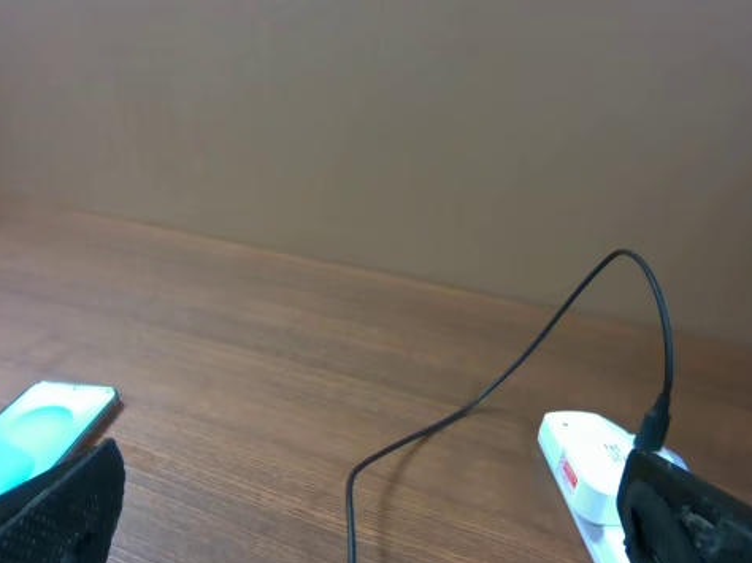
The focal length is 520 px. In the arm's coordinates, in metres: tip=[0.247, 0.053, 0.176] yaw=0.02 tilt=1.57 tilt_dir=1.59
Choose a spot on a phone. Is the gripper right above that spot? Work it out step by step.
Phone: pixel (37, 430)
Spot straight below the gripper: below the picture
Error right in the picture ≈ -0.210 m
Error up in the picture ≈ 0.198 m
Picture right, in the arm's axes = (cos(yaw), sin(yaw)) = (cos(0.02), sin(0.02)) = (1.000, 0.020)
Picture up, in the arm's axes = (-sin(yaw), cos(yaw)) = (-0.020, 1.000)
Move = error right × picture right + error up × picture up = -0.210 × (1.000, 0.020) + 0.198 × (-0.020, 1.000) = (-0.214, 0.194) m
Target = tip + move = (0.247, 0.053) + (-0.214, 0.194) = (0.033, 0.247) m
Length of the move = √((-0.214)² + 0.194²) = 0.289 m
Lined up (within 0.02 m)? 0.289 ≥ 0.02, so no
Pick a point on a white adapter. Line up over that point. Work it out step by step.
White adapter: pixel (587, 446)
Spot straight below the gripper: below the picture
Error right in the picture ≈ 0.141 m
Error up in the picture ≈ 0.167 m
Picture right, in the arm's axes = (cos(yaw), sin(yaw)) = (cos(0.02), sin(0.02)) = (1.000, 0.020)
Picture up, in the arm's axes = (-sin(yaw), cos(yaw)) = (-0.020, 1.000)
Move = error right × picture right + error up × picture up = 0.141 × (1.000, 0.020) + 0.167 × (-0.020, 1.000) = (0.138, 0.170) m
Target = tip + move = (0.247, 0.053) + (0.138, 0.170) = (0.385, 0.223) m
Length of the move = √(0.138² + 0.170²) = 0.219 m
Lined up already (within 0.02 m)? 0.219 ≥ 0.02, so no
